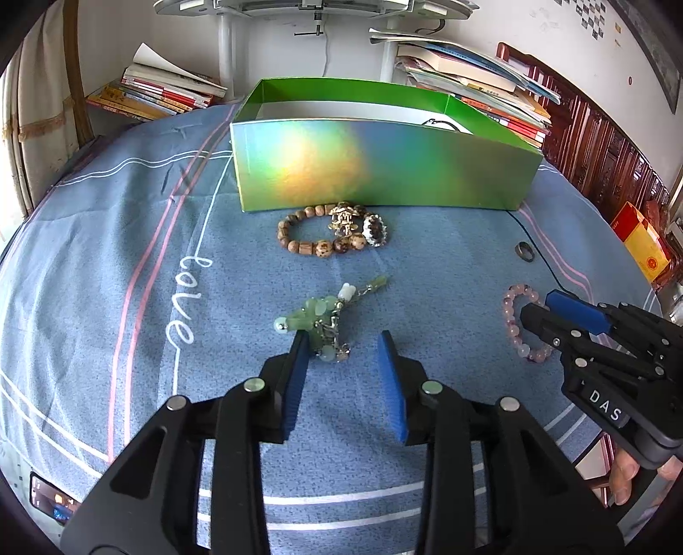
Depth to the blue cloth at (128, 256), please. (Unit: cm) No need to be exact. Number only. 15
Straight-line distance, the surface at (334, 122) to the blue cloth at (128, 256) (cm)? No need to be exact. Number only. 18
From where this photo was taken, how far away is the surface at (129, 284) (cm)? No need to be exact. Number only. 14
